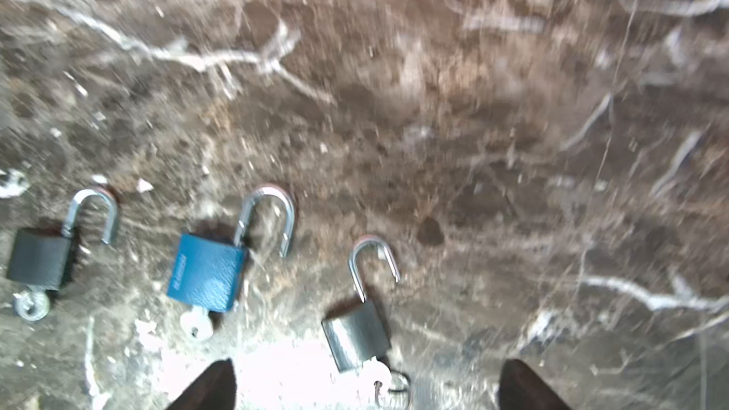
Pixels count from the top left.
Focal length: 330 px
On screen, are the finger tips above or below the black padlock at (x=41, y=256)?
The finger tips appear below the black padlock at (x=41, y=256) in the photo.
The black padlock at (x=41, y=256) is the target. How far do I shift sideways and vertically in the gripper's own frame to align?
The in-plane displacement from the gripper axis to the black padlock at (x=41, y=256) amounts to 18.4 centimetres to the left and 3.1 centimetres down.
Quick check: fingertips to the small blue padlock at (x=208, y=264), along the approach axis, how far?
Approx. 8.5 centimetres.
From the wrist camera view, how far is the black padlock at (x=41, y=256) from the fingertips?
Something like 20.9 centimetres.
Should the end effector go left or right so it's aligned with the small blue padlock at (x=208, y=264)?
I'd say left.
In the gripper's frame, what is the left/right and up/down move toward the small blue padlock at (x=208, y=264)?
It's 8.4 centimetres to the left and 3.0 centimetres down.
